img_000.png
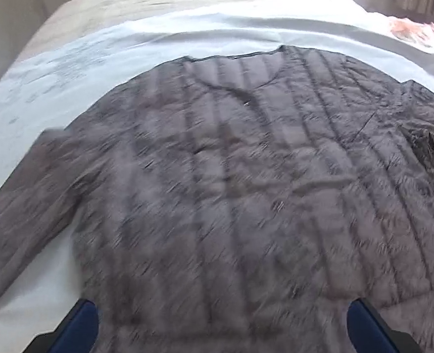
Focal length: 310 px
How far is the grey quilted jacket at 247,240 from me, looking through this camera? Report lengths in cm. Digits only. 27.8
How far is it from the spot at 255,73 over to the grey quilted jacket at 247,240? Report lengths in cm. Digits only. 28.3
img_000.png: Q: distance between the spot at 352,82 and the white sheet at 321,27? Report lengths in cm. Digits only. 20.9
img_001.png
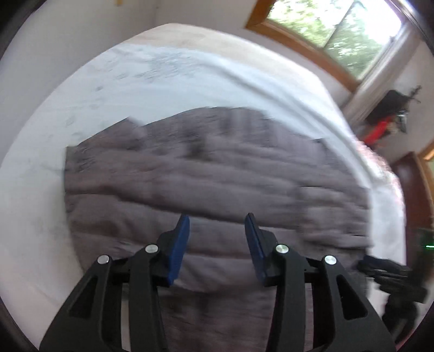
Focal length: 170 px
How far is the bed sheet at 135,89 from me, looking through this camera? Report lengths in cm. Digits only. 27.2
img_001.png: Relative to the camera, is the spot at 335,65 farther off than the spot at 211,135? Yes
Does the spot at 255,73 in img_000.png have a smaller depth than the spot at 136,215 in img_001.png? No
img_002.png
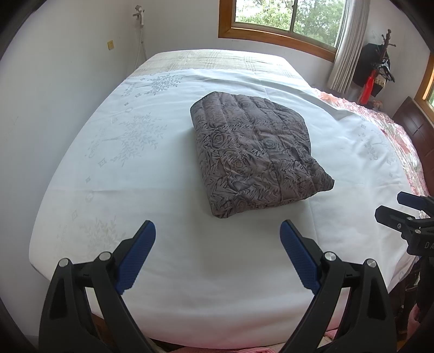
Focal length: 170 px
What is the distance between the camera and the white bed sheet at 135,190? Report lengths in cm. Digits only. 32.8
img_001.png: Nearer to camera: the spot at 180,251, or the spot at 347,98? spot at 180,251
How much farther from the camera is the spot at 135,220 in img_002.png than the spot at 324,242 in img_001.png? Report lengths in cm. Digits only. 8.7
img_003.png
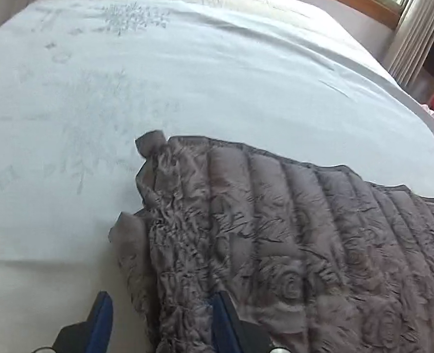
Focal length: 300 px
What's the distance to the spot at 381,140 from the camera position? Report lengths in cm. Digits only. 42.0
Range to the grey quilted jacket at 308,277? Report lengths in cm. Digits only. 18.1
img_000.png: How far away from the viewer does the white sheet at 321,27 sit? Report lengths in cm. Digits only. 55.0
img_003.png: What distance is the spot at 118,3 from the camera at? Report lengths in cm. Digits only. 57.7
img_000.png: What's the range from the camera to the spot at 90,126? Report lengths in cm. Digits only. 41.9
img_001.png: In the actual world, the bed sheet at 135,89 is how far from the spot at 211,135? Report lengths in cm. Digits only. 19.3
